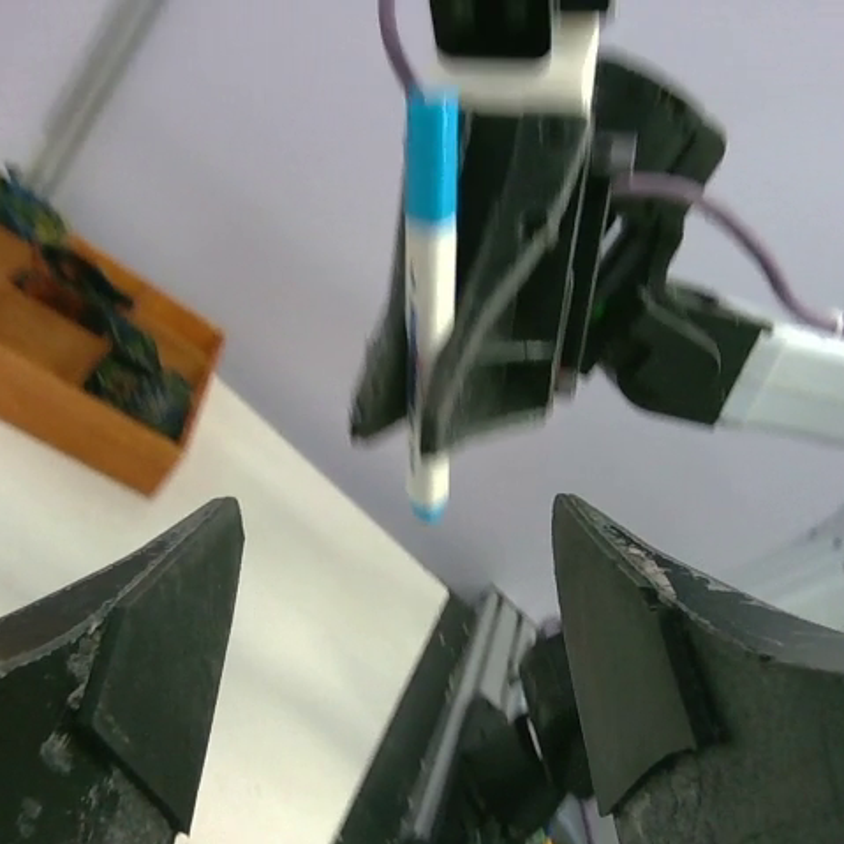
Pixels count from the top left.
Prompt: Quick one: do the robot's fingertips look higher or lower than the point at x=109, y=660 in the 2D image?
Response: The robot's fingertips are higher in the 2D image.

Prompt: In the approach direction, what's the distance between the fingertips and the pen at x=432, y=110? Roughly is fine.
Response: Something like 75 millimeters.

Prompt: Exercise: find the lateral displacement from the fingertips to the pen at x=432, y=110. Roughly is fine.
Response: Roughly 9 millimeters to the right.

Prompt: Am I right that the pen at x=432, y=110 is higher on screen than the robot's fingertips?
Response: Yes.

